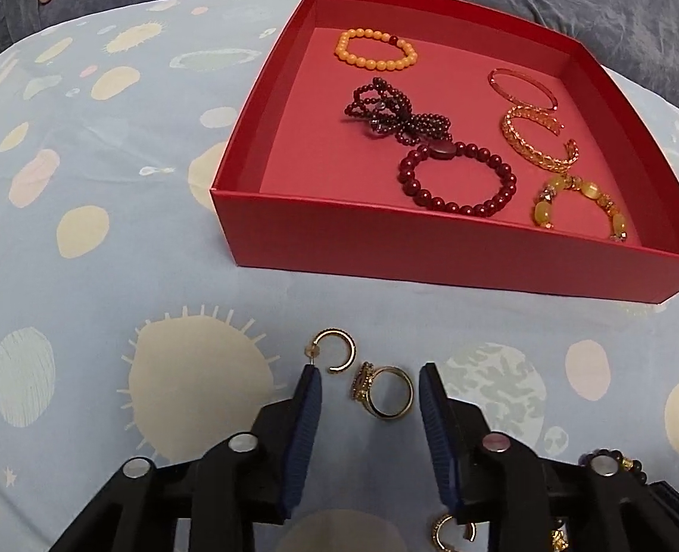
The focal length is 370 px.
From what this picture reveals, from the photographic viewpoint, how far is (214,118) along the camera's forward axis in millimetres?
198

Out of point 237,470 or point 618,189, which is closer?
point 237,470

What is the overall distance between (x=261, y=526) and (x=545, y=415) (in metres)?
0.122

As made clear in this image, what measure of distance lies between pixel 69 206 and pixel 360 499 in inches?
8.04

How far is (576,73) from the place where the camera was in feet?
0.783

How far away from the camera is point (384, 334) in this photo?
0.471 feet

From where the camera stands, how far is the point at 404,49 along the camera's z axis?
9.72 inches

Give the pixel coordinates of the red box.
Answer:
(463,255)

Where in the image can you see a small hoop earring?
[335,350]

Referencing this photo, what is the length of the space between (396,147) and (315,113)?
5.3cm

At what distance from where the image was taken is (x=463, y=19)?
23.8 cm

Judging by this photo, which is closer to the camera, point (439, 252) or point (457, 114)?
point (439, 252)

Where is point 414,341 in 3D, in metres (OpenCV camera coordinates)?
(0.030, 0.026, 0.143)

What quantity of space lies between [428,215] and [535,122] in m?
0.186

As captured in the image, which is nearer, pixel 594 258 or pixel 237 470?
pixel 237 470

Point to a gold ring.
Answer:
(384, 398)

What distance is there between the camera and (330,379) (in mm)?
134

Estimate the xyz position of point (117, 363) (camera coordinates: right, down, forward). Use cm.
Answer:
(-9.3, 3.5, 12.8)

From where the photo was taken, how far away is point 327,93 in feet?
0.699

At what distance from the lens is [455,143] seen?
0.194 metres
